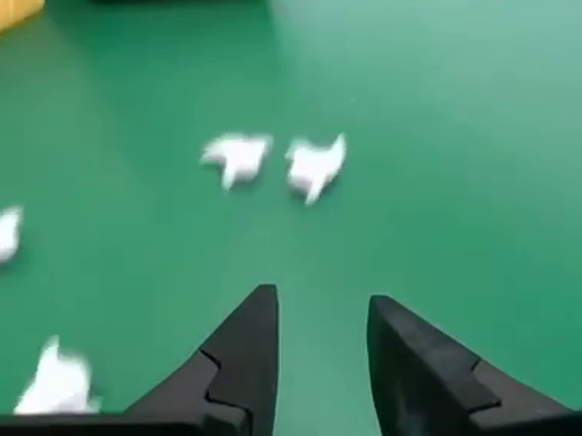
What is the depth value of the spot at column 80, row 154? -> Approximately 0.251 metres.
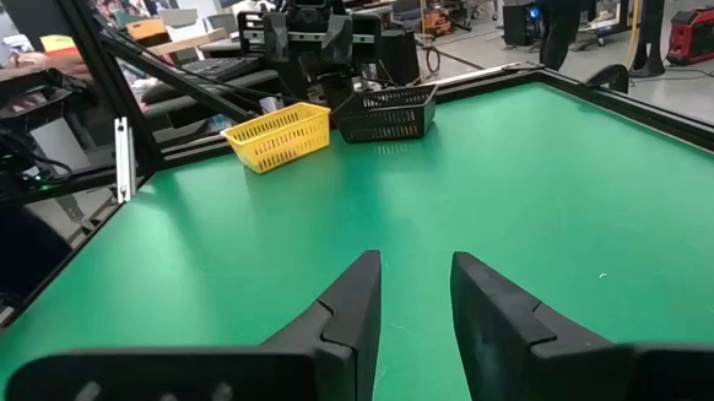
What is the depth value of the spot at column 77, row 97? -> Approximately 0.804 metres.
